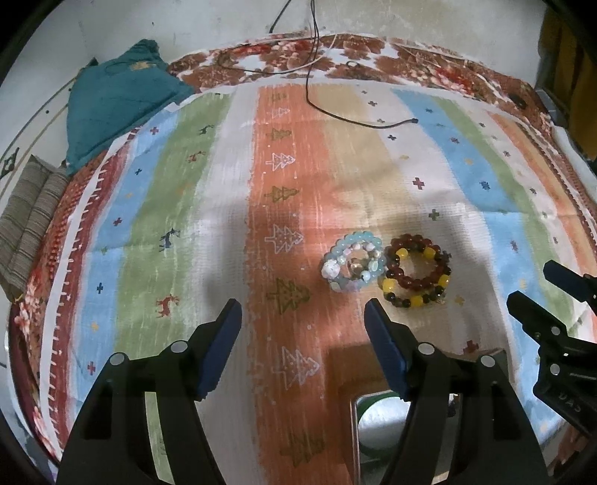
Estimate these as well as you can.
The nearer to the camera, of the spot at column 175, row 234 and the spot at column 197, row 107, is the spot at column 175, row 234.
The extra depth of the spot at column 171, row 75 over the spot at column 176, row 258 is two hundred fourteen millimetres.
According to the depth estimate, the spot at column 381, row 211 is two hundred sixty-five millimetres from the camera.
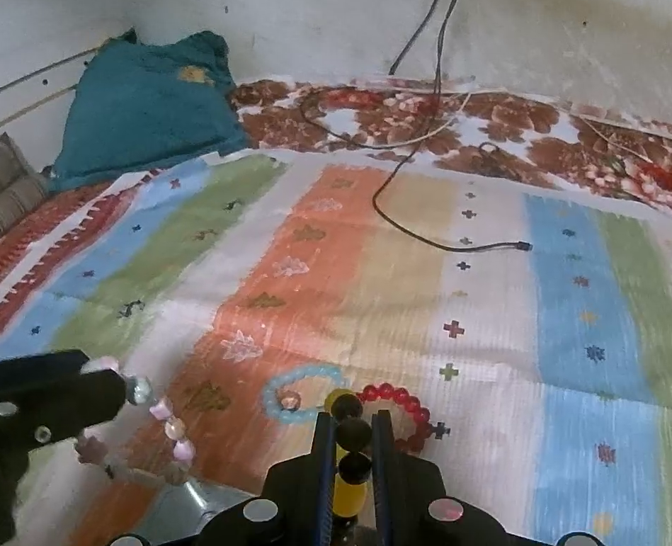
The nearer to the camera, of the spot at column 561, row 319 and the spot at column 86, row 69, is the spot at column 561, row 319.
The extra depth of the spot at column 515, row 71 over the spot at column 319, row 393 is four hundred ninety-three millimetres.
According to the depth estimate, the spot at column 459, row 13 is eight hundred thirteen millimetres from the camera.
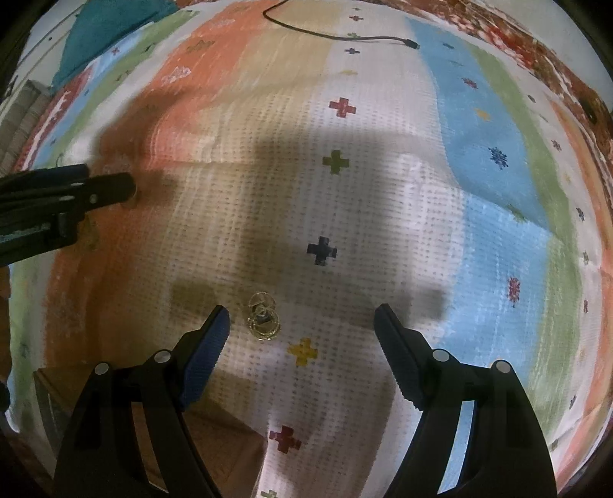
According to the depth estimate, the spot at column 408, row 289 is one hundred twenty millimetres from the camera.
